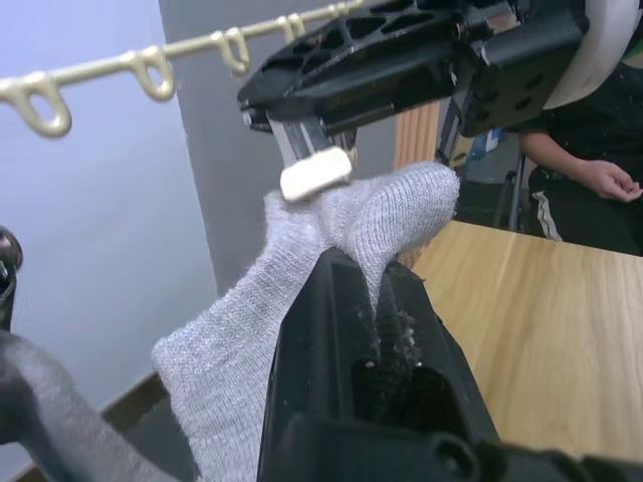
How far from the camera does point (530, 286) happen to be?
42.8cm

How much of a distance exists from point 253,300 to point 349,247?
2.8cm

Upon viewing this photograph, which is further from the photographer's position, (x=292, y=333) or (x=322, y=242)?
(x=322, y=242)

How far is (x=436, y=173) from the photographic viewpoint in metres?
0.096

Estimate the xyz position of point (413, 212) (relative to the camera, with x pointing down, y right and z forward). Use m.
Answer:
(-0.007, 0.021, 0.089)

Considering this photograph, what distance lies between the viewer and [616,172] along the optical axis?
87.3 cm

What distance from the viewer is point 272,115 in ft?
0.407

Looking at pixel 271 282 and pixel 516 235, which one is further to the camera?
pixel 516 235

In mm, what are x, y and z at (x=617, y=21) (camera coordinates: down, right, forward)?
(-61, 82, 108)

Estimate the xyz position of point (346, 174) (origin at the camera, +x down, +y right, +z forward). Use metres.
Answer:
(-0.020, 0.007, 0.115)

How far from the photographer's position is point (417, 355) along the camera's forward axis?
0.064m

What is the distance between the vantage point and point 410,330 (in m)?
0.067

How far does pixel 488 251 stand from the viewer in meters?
0.500

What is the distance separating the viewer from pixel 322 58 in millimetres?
113

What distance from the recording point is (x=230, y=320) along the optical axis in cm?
9.6

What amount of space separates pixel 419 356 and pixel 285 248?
0.049 metres

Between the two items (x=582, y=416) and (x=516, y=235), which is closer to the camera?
(x=582, y=416)

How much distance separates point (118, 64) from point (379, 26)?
0.079 m

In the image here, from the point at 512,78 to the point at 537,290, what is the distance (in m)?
0.367

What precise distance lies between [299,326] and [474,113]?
3.64 inches

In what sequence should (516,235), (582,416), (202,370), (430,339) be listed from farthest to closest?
1. (516,235)
2. (582,416)
3. (202,370)
4. (430,339)

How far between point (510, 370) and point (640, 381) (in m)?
0.091

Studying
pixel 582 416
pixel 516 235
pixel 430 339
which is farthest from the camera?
pixel 516 235
